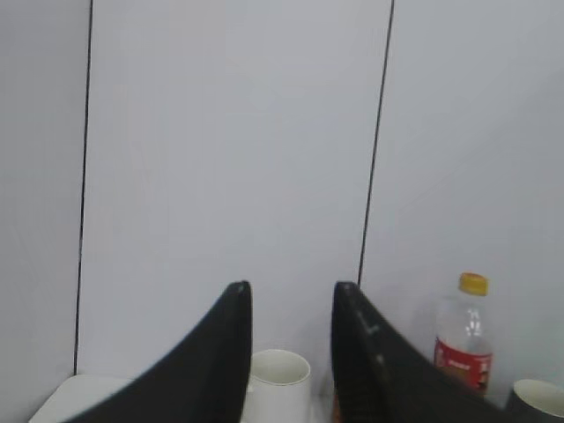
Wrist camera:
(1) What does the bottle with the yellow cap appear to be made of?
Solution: It appears to be made of clear plastic.
(2) How far is point x=413, y=248 away from the pale panelled wall @ x=230, y=159? Reply in plain English.
Solution: Straight line: 0.286 m.
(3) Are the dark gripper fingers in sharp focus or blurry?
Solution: Blurry
(4) What's the distance from my viewpoint to the pale panelled wall @ x=230, y=159? Reply in plain English.
Solution: 0.596 m.
(5) Tell me if point x=77, y=317 is nearer to the camera than 0.9 m. Yes or no?
Solution: yes
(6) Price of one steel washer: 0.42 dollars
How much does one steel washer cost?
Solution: One steel washer costs 0.42 dollars.
(7) Depth to point x=530, y=207, please. Reply in plain English.
Solution: 0.604 m.
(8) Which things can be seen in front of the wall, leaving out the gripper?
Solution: A bottle, white cup-like objects and a white box-like object
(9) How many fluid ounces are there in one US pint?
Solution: There are 16 US fluid ounces in one US pint.
